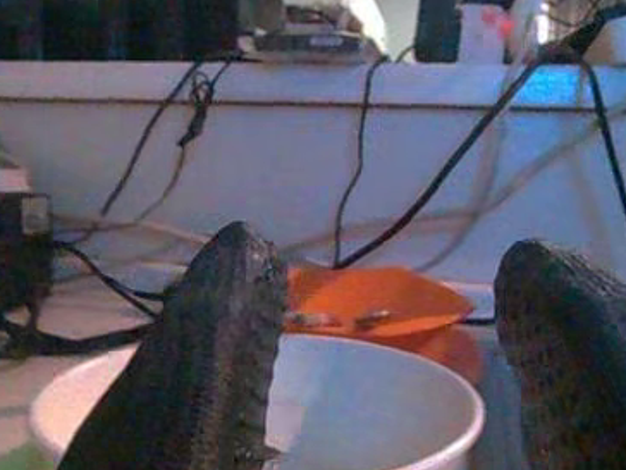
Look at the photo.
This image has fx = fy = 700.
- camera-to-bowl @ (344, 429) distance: 28.7 cm.
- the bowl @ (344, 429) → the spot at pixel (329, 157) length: 37.9 cm.
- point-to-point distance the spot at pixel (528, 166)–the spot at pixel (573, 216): 5.8 cm.
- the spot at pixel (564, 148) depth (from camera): 59.3 cm.
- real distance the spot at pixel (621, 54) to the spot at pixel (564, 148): 9.1 cm.
